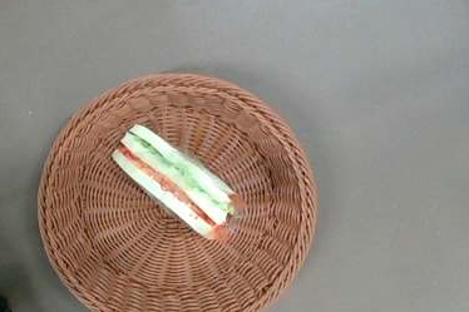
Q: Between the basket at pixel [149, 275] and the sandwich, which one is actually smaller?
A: The sandwich
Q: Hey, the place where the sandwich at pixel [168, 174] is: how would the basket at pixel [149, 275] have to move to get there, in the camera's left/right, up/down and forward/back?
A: Right: 2 cm / up: 12 cm / back: 10 cm
